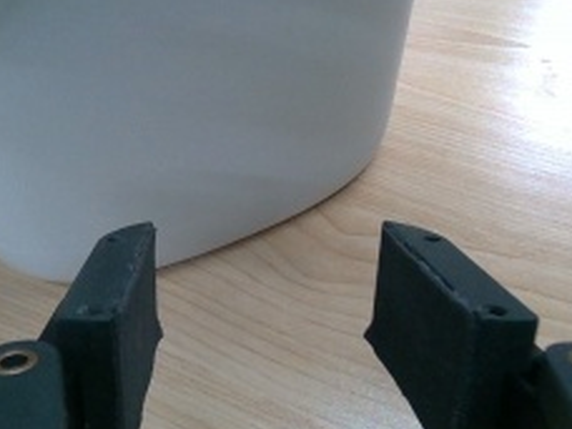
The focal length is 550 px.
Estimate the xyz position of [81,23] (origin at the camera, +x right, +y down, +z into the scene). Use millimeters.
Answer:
(-47, -44, 122)

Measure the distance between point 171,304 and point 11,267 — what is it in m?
0.062

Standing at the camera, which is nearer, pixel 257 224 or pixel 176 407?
pixel 176 407

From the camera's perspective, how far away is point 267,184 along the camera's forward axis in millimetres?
189

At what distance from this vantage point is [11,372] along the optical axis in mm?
62

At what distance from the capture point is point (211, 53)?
0.474 ft

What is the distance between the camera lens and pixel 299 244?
0.671 ft

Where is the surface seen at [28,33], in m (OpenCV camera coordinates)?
(-0.058, -0.041, 0.119)

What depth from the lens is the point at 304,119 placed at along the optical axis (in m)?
0.181

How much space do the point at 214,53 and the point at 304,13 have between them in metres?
0.028

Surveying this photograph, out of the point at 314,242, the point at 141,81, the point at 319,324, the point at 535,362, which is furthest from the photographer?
the point at 314,242

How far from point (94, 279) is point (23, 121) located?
0.252ft

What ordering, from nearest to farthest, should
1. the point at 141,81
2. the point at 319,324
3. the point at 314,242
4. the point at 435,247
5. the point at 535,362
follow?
the point at 535,362 → the point at 435,247 → the point at 141,81 → the point at 319,324 → the point at 314,242

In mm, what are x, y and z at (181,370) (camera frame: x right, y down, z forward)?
(-33, 49, 168)

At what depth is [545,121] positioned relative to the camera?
253 millimetres

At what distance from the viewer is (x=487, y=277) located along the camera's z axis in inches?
3.36

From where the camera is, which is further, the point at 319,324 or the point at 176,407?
the point at 319,324

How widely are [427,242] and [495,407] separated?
3.0cm

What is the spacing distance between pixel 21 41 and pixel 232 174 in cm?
7.6

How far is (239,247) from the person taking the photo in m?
0.203

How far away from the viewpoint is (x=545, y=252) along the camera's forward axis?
0.201m

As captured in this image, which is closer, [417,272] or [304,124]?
[417,272]

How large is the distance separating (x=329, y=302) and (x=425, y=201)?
0.062m
